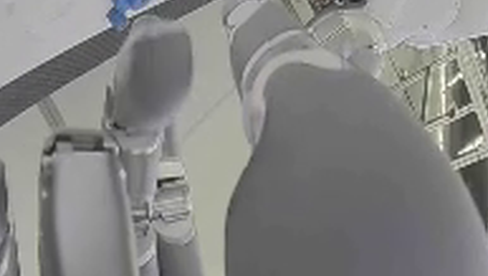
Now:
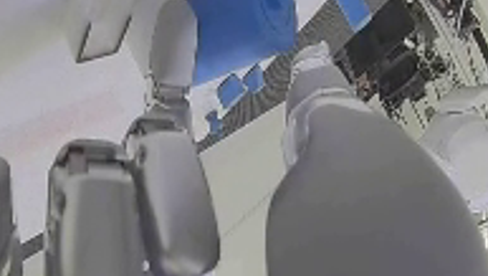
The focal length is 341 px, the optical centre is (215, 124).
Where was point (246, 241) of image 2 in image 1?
[211, 137]
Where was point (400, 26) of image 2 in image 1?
out of view
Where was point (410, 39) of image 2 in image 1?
out of view
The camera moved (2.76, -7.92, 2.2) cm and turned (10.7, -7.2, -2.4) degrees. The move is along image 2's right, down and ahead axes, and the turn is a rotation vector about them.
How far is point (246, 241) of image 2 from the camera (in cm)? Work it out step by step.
Same point in image 1: (211, 137)
Lens distortion: too large to triangulate
Depth by eye: about 145.2 cm
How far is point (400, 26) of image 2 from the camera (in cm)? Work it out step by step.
Same point in image 1: out of view, so can't triangulate
Depth by eye: about 157.9 cm
